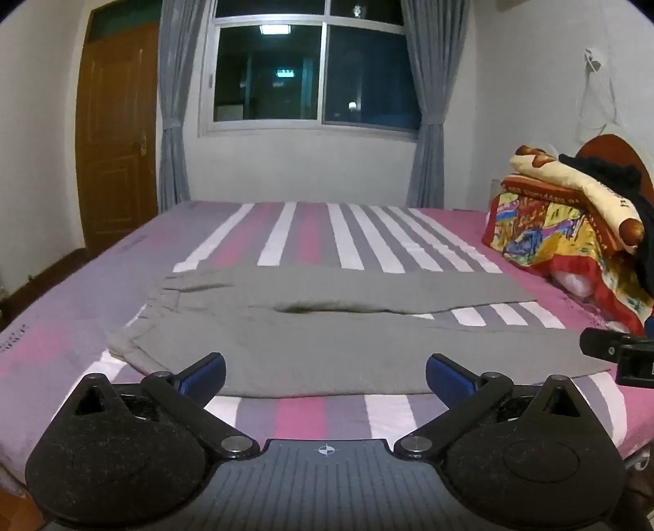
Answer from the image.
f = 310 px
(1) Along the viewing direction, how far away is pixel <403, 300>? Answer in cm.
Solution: 58.0
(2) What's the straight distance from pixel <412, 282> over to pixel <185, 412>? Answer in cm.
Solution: 63.0
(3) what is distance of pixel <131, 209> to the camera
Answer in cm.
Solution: 189.1
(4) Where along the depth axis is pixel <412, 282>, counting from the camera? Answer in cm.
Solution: 65.9
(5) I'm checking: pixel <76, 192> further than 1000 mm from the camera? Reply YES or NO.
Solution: YES
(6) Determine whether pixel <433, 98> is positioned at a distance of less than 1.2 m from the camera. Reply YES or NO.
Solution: NO
